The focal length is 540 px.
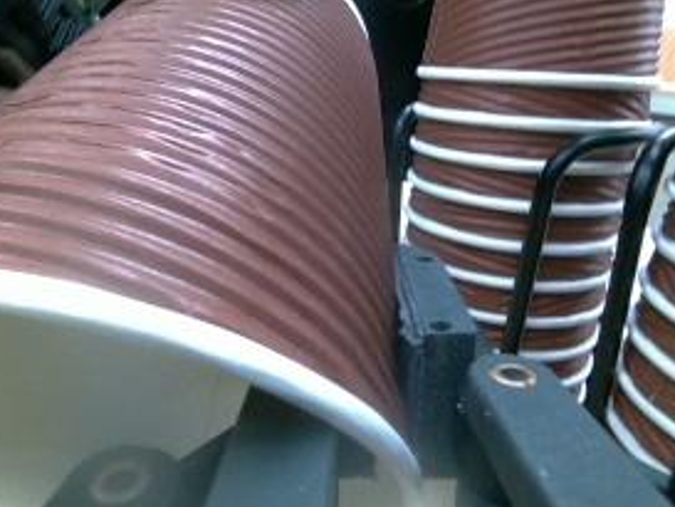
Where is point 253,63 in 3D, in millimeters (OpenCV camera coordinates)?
(-14, -32, 91)

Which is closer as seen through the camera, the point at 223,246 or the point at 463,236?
the point at 223,246

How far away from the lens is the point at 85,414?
127mm

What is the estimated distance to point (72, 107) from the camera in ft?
0.237

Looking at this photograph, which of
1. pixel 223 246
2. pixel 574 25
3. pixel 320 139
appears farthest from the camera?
pixel 574 25

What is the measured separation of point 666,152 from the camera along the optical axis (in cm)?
15.0

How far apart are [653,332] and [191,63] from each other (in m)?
0.141

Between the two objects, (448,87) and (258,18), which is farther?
(448,87)

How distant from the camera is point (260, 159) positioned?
76 millimetres

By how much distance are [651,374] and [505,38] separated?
0.112m

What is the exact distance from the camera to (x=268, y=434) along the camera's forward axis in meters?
0.062

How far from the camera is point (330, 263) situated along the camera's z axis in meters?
0.075

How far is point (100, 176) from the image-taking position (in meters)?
0.062

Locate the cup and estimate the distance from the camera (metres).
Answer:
(139, 208), 0.060 metres

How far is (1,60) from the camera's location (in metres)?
0.149

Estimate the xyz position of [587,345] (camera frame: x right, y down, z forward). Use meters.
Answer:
(0.096, 0.035, 0.208)

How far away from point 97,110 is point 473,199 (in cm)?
14.3
